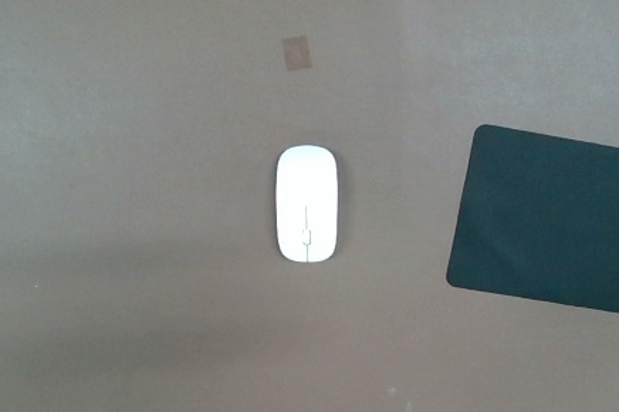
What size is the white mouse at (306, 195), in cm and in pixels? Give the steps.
Physical size ≈ 11.2 cm
Endpoints: (306, 145), (306, 262)
Apparent size = 262 - 145 = 117 px
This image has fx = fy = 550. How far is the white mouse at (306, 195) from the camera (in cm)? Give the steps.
Depth = focal length · physical size / apparent size = 550 · 11.2 / 117 = 52.6 cm
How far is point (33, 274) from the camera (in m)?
0.55
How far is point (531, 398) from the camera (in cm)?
57.4
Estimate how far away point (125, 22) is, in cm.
51.1
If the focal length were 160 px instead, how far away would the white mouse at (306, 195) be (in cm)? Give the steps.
Depth = focal length · physical size / apparent size = 160 · 11.2 / 117 = 15.3 cm
